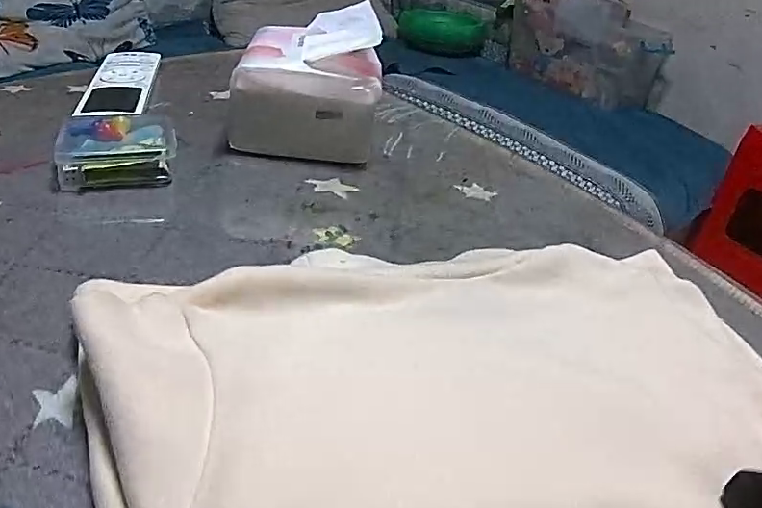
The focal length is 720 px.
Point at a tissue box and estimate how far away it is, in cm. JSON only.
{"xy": [291, 108], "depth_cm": 39.7}
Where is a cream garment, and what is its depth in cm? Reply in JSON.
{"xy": [564, 398], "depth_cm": 22.3}
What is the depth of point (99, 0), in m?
1.681
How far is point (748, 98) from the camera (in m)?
1.682
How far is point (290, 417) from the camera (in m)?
0.198
